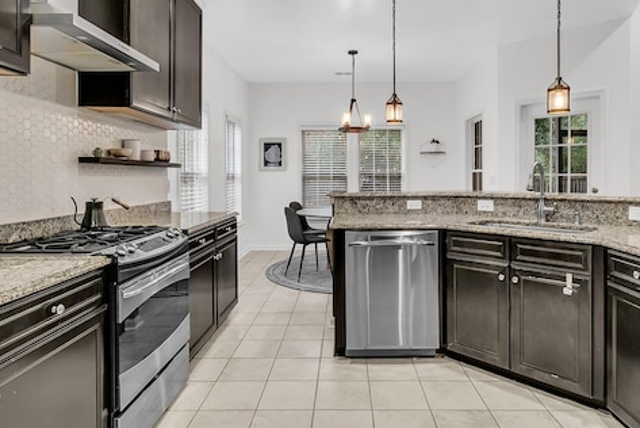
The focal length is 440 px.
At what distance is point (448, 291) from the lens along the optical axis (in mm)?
2857

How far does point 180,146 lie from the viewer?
4.47 m

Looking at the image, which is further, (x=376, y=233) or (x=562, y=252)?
(x=376, y=233)

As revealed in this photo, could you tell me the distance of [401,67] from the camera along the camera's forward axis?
6302 mm

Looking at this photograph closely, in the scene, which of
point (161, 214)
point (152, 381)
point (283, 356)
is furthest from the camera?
point (161, 214)

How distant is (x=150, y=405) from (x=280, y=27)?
12.5ft

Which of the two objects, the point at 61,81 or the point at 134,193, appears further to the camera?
the point at 134,193

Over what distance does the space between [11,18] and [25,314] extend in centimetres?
108

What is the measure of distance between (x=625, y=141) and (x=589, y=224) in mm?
1809

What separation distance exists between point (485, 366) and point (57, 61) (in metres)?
3.03

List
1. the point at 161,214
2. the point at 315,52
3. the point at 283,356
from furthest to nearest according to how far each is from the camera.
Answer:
the point at 315,52, the point at 161,214, the point at 283,356

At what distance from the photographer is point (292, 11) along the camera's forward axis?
4.15m

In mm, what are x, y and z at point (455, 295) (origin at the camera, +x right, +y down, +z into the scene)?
(875, 526, 2818)

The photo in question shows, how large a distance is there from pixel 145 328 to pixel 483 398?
180 cm

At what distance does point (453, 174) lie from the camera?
7.25 meters

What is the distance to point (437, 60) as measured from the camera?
233 inches

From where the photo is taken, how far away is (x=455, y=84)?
7.21 m

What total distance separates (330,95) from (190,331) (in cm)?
545

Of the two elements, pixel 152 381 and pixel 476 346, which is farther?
pixel 476 346

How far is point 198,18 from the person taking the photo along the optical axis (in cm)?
367

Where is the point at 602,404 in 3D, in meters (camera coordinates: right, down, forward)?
(1.46, 0.98, 2.23)

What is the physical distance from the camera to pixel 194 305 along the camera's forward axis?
284 cm

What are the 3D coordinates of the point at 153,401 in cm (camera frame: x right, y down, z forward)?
(-79, 90, 216)
